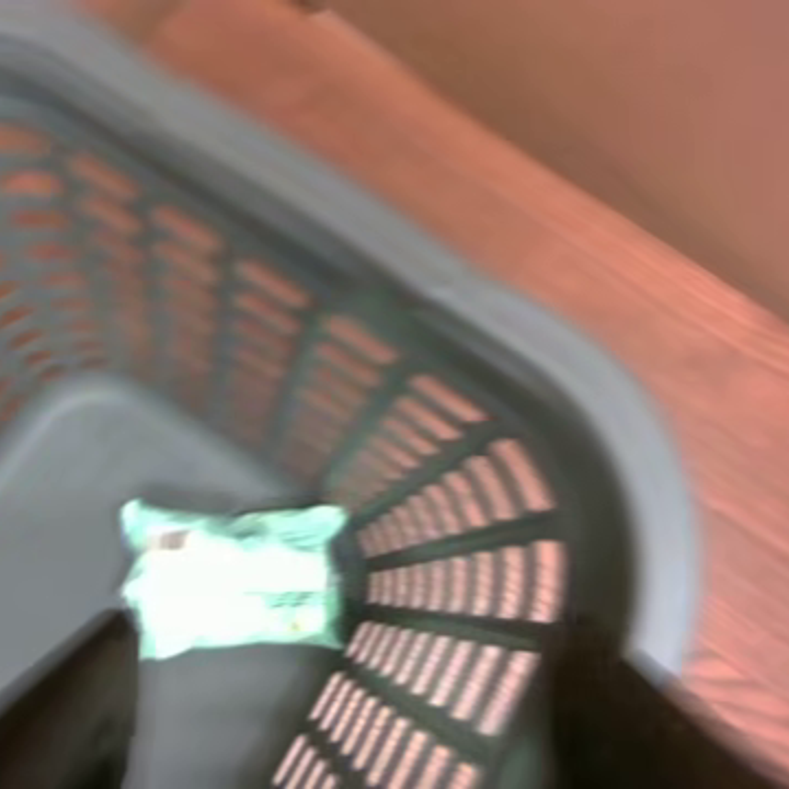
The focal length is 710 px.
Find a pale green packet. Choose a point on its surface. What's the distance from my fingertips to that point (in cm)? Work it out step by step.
Where the fingertips would meet: at (326, 648), depth ≈ 9.5 cm
Pale green packet: at (231, 584), depth ≈ 39.7 cm
Ahead = object depth − fingertip depth = 39.7 − 9.5 = 30.2 cm
Right of the fingertips ≈ -5.6 cm
Down from the fingertips ≈ 7.1 cm
Distance = √(ahead² + right² + down²) = √(30.2² + (-5.6)² + 7.1²) = 31.5 cm
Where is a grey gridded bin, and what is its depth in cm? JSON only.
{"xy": [16, 299], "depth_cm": 32.7}
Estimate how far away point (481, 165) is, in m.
0.551
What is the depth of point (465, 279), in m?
0.205
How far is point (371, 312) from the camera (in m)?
0.221
